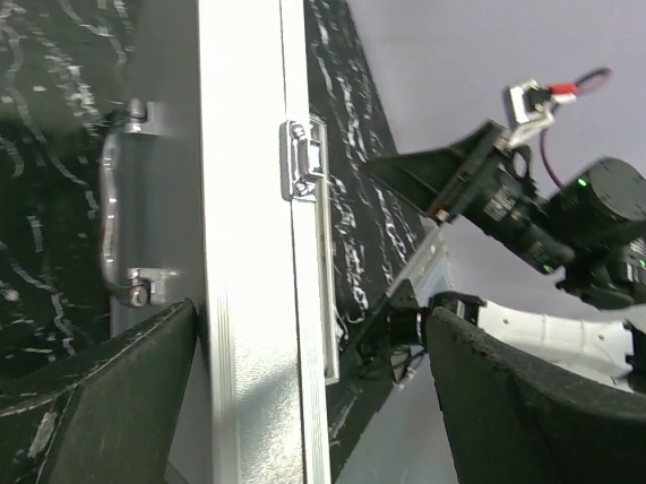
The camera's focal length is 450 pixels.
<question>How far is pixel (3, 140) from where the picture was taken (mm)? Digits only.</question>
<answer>320</answer>
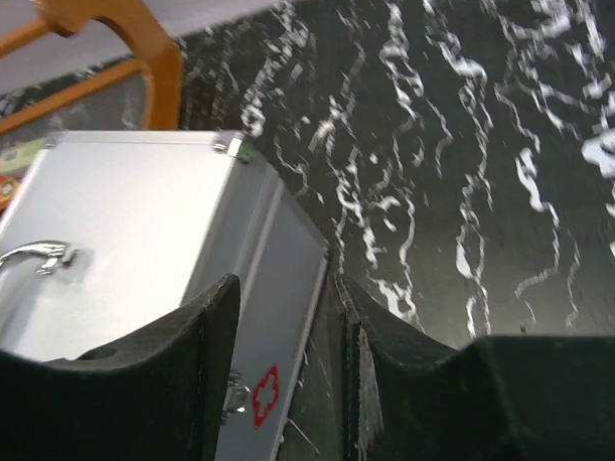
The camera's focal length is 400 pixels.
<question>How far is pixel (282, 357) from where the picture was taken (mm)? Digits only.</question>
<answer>274</answer>
